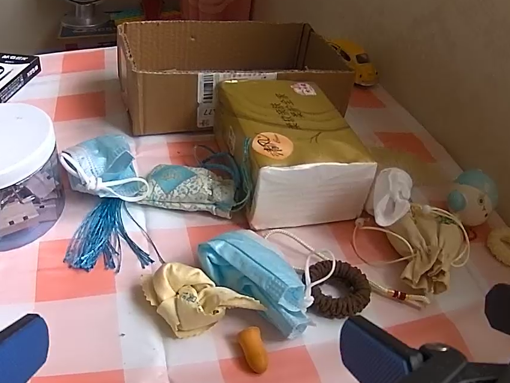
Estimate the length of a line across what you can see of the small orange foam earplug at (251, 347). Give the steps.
Real size ≈ 2.9 cm
Edge pixels: (245, 327), (260, 374)
Apparent size = √((260 − 245)² + (374 − 327)²) = 49 px
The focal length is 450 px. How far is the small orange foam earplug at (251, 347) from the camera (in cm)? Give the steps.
Depth = focal length × real size / apparent size = 450 × 2.9 / 49 = 26.6 cm
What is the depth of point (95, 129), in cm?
43.1
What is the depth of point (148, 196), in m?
0.34
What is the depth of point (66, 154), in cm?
32.7
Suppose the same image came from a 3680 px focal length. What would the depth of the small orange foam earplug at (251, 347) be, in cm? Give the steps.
Depth = focal length × real size / apparent size = 3680 × 2.9 / 49 = 217.8 cm
